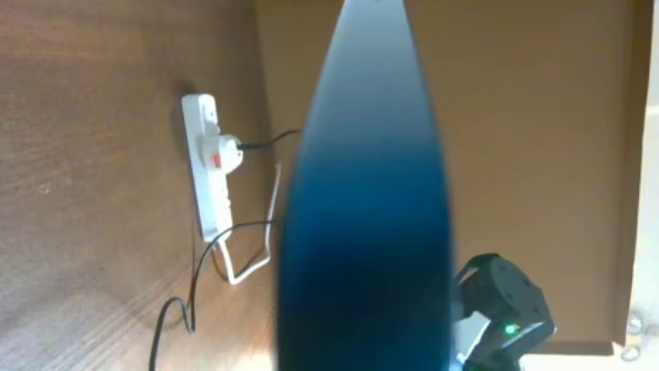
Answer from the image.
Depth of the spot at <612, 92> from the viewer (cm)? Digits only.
86.6
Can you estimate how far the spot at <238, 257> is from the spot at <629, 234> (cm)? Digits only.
80.4
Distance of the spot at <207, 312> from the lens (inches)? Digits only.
26.2
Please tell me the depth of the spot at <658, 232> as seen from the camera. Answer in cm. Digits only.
234.1
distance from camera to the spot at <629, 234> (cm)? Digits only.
91.6
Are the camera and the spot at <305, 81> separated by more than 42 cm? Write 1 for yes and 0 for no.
1
